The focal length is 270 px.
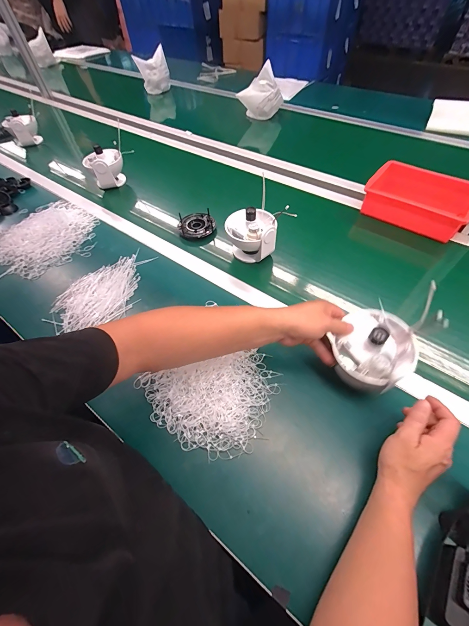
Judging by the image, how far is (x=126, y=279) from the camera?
2.075 feet

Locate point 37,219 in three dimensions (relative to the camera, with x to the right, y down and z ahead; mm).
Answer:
(-552, -261, 761)

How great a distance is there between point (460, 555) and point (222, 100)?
228.4 centimetres

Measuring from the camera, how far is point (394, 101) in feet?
4.027

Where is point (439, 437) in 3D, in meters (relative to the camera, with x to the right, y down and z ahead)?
(0.261, 0.159, 0.346)

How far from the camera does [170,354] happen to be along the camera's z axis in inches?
15.29

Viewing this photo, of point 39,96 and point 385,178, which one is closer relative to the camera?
point 385,178

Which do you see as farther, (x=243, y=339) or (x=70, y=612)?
(x=243, y=339)

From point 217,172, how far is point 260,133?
363 millimetres

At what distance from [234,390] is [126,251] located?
460mm

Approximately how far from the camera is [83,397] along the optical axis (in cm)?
31.2

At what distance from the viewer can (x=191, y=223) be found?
73.3cm

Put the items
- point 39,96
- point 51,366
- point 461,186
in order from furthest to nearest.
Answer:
point 39,96
point 461,186
point 51,366

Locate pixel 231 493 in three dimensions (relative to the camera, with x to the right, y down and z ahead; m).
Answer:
(-0.004, 0.261, 0.394)

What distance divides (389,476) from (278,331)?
22.9 cm

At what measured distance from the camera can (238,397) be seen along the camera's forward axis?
0.453 metres

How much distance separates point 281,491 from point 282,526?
1.60 inches

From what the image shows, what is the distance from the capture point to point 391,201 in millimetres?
674

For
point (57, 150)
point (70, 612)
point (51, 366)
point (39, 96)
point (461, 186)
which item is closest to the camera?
point (70, 612)

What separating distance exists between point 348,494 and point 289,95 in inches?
65.37

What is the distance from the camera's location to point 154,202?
3.269 feet

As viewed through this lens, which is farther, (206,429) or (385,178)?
(385,178)

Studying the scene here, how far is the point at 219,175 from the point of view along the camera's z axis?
3.240 feet
